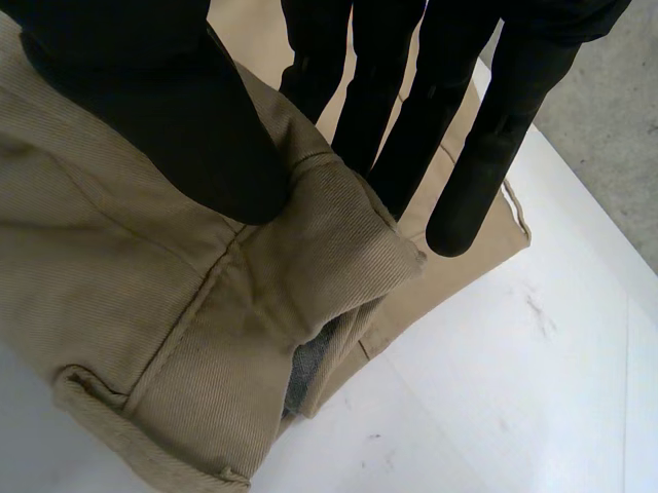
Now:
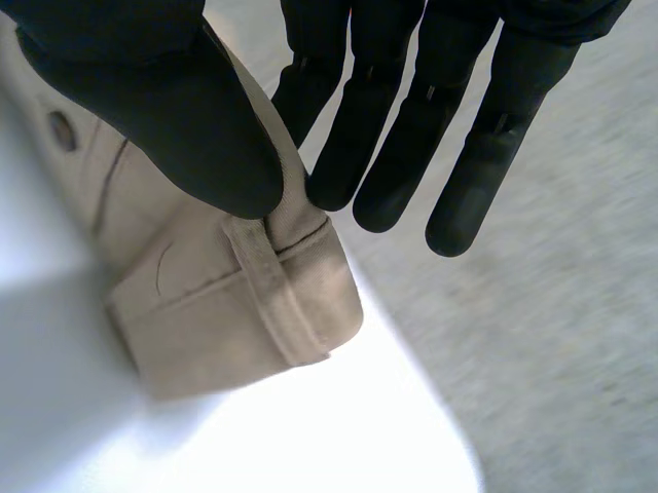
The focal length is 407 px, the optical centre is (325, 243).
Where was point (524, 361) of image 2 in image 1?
out of view
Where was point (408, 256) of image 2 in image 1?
[597, 96]
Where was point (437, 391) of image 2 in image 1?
[630, 236]
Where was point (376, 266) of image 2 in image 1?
[558, 114]
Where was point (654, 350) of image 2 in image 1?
out of view
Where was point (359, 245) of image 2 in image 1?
hidden
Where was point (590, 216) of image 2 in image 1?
out of view
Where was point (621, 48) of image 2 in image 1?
out of view
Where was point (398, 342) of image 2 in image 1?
[585, 188]
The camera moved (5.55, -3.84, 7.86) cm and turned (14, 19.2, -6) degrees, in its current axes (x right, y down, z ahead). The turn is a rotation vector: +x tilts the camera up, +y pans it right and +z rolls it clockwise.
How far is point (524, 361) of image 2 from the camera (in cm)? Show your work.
Match in image 1: out of view, so can't triangulate
Estimated depth: about 55.9 cm
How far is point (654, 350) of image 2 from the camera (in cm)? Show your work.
Match in image 1: out of view, so can't triangulate
Estimated depth: about 50.9 cm
